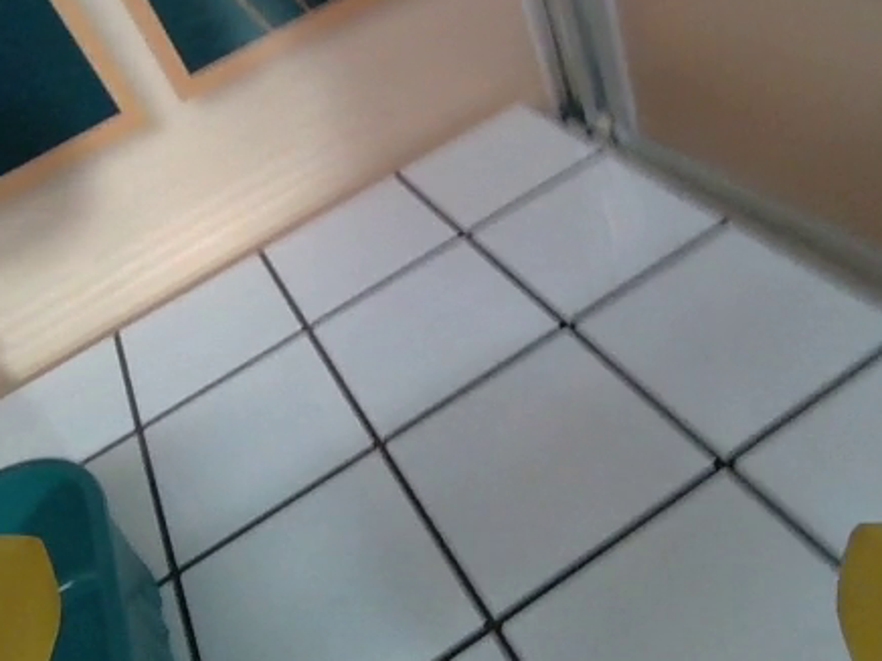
Measured against the claw, the dark teal tray at (122, 657) lies left.
Only counting the approach direction, the dark teal tray at (122, 657) is forward of the fingertip plane by 8.6 cm.
The end-effector-frame vertical offset from the gripper line to the dark teal tray at (122, 657) comes out to 12.4 cm down.
